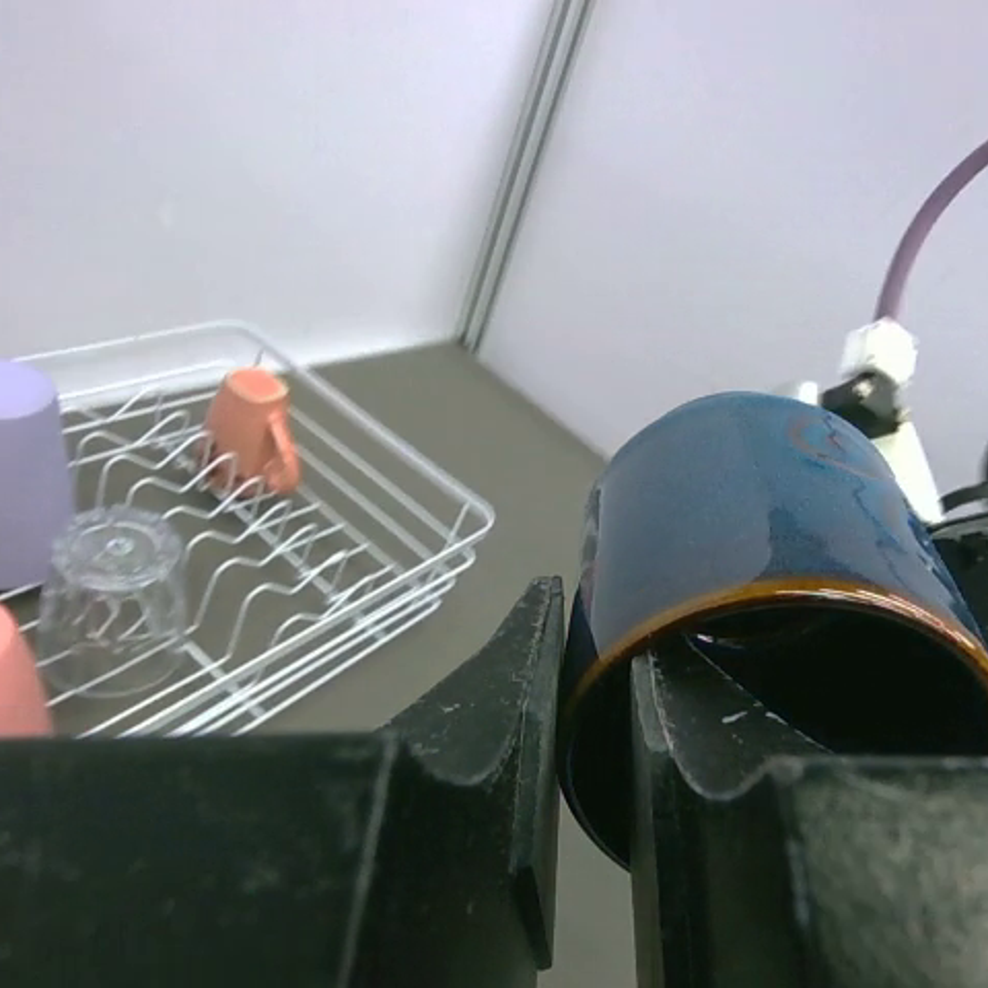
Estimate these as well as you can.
In a mirrored copy of this image, which would be further left, the blue mug at column 754, row 534 or the shiny cup at column 252, row 447? The blue mug.
To move the view from the shiny cup at column 252, row 447 over to the blue mug at column 754, row 534, should the frame pan left or right? Right.
Which side of the image centre is crowded by the rack at column 311, row 577, left or right? Left.
Swinging the camera right or left would put the rack at column 311, row 577 closer to the centre of view. Which is it? Left.
